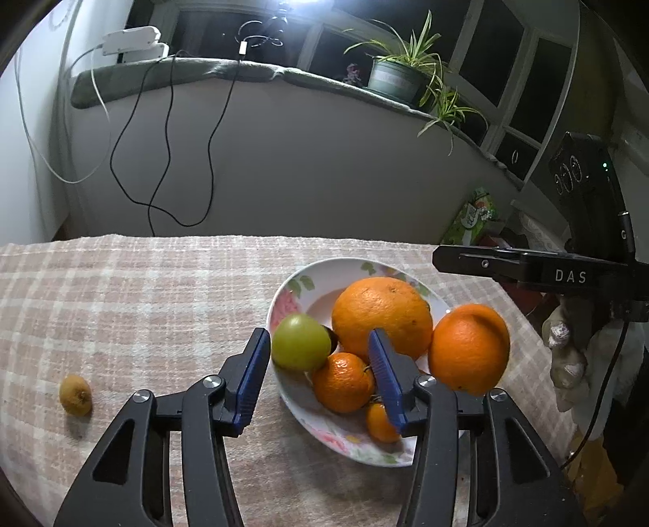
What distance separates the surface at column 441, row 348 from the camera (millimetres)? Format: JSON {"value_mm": 145}
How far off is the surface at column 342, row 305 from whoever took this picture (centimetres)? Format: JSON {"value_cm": 17}
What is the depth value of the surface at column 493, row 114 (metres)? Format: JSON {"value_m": 1.30}
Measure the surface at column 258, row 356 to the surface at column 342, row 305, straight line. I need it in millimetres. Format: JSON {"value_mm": 81}
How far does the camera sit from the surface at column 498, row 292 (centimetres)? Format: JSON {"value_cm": 34}
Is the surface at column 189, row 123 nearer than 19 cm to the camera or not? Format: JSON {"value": false}
